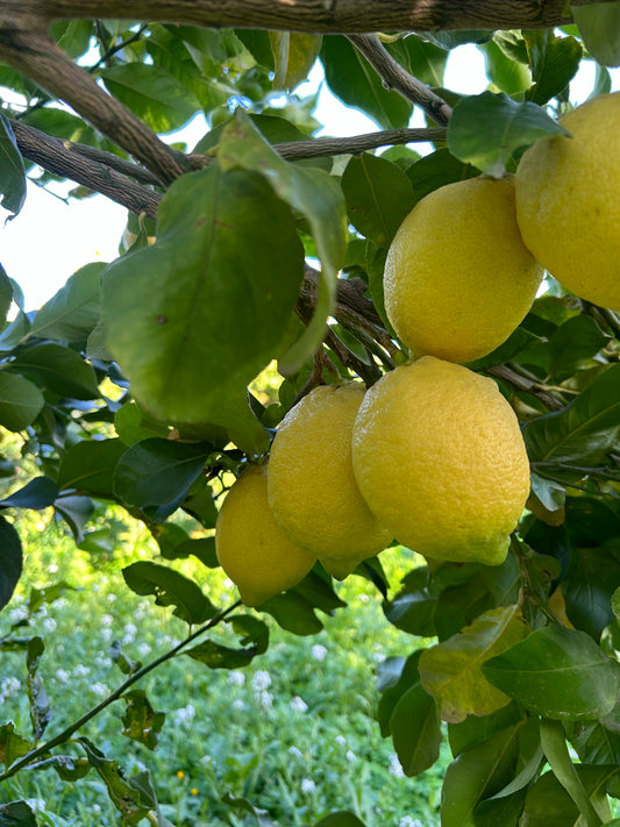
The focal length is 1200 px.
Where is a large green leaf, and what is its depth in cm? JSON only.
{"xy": [206, 299], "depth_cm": 43.7}
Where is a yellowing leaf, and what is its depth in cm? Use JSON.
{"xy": [467, 663], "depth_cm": 61.2}
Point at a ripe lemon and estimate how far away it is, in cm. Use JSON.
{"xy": [441, 461], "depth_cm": 49.3}
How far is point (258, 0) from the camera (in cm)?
44.1
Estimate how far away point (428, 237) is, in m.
0.501
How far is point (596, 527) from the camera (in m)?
0.726
